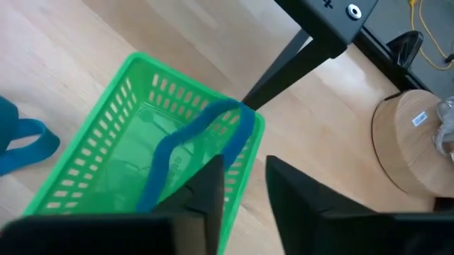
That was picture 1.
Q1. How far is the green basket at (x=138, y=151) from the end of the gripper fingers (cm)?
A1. about 12.2 cm

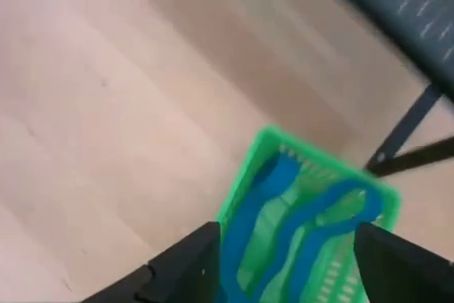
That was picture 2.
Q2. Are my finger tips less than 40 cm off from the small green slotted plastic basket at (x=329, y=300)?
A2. yes

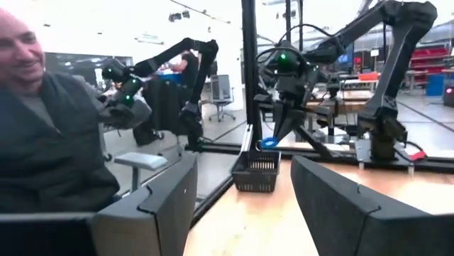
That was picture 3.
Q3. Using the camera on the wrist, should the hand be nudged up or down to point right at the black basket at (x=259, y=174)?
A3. down

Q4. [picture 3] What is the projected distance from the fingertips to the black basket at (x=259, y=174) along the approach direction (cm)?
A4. about 34.4 cm

